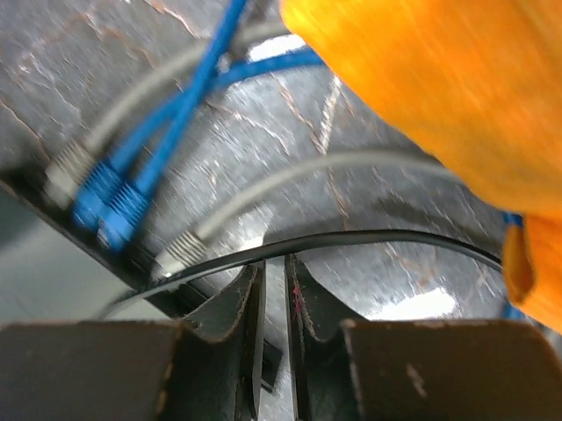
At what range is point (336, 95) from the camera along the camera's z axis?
12.6 centimetres

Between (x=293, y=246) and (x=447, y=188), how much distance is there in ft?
0.207

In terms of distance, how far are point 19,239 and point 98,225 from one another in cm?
3.6

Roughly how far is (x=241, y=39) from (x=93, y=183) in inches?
3.46

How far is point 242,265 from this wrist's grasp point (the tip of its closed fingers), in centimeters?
2.1

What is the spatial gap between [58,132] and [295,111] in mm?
111

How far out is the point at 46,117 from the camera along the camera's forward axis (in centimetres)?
15.6

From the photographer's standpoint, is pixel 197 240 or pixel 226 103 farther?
pixel 197 240

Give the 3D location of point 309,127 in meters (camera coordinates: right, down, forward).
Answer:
(0.012, -0.032, 0.133)

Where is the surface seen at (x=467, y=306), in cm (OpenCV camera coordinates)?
(7.9, 4.0, 14.3)

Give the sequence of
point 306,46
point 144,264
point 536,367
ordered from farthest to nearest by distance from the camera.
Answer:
point 144,264
point 306,46
point 536,367

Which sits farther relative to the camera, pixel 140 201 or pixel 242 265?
pixel 140 201

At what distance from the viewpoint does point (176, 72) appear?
136 millimetres

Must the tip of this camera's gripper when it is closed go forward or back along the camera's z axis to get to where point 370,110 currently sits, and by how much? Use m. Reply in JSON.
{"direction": "back", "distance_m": 0.023}

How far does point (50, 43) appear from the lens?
0.470 ft

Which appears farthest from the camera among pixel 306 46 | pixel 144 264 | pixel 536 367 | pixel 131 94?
pixel 144 264

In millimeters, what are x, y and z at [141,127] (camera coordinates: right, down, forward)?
(-59, -36, 146)

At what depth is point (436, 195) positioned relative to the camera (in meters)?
0.131

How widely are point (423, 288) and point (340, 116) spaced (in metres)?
0.080

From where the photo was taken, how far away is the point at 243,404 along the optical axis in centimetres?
9.4

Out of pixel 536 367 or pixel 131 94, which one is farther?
pixel 131 94

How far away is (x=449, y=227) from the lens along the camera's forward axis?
0.440 feet

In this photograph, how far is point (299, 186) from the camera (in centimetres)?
14.1

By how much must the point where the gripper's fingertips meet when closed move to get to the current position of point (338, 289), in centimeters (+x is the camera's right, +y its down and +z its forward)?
(2.8, 1.4, 0.5)

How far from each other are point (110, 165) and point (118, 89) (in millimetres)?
33

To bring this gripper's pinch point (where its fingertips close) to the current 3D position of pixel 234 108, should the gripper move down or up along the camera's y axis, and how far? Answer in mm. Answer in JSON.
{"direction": "up", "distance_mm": 62}

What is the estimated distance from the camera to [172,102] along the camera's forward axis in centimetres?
13.8
